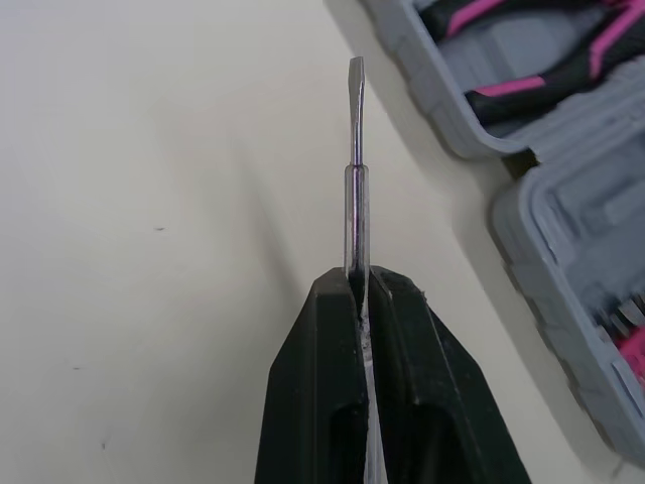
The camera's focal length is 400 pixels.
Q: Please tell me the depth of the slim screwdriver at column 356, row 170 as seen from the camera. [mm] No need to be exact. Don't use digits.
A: One hundred nine millimetres.
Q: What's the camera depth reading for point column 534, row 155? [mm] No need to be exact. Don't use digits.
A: One hundred forty millimetres.
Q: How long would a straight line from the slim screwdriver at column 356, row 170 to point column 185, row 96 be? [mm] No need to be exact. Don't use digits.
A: Sixty-four millimetres.
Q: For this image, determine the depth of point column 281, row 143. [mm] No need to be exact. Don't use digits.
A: One hundred thirty-four millimetres.
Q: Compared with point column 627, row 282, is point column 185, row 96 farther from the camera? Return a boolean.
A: False
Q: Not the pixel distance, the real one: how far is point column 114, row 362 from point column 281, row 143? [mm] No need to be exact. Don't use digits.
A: Eighty-five millimetres.
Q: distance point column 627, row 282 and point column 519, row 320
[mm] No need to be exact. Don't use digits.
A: Forty-nine millimetres.
